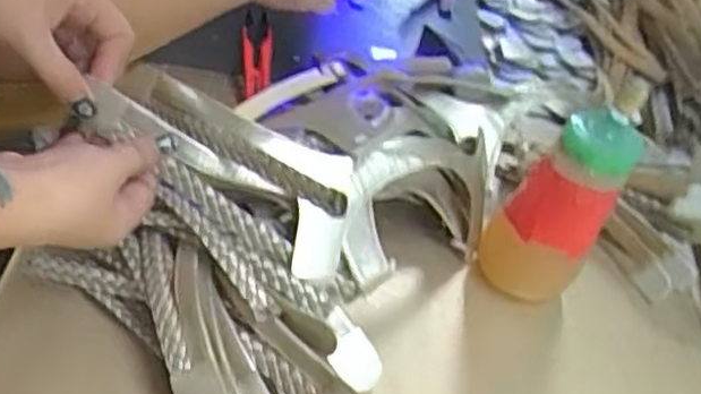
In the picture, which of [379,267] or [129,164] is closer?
[129,164]

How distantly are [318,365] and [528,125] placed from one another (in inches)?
15.05

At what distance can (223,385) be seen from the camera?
397 mm

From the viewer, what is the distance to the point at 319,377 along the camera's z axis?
1.320 ft

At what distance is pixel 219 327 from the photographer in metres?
0.421

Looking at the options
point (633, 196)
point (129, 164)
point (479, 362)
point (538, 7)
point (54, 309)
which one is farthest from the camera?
point (538, 7)

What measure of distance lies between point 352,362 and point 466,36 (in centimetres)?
45.1

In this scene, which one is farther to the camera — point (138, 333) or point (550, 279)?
point (550, 279)

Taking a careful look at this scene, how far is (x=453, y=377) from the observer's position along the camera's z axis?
48.6cm

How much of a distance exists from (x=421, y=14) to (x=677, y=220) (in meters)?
0.326

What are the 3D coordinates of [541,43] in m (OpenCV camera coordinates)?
(0.180, -0.146, 0.811)

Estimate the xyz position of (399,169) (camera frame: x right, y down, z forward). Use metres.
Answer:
(0.027, -0.016, 0.476)

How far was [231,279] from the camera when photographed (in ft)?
1.374

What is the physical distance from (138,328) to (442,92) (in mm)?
299

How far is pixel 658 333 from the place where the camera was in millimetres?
571

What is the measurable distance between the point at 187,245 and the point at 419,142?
0.155 m

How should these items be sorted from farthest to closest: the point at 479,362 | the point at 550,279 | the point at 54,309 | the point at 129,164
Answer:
the point at 550,279, the point at 479,362, the point at 54,309, the point at 129,164

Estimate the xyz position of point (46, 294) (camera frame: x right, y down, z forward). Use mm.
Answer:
(-180, 58, 447)

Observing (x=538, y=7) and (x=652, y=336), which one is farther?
(x=538, y=7)

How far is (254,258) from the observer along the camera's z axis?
17.10 inches

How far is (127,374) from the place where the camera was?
427mm

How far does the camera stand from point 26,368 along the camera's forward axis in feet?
1.386

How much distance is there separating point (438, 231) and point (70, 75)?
0.938 feet
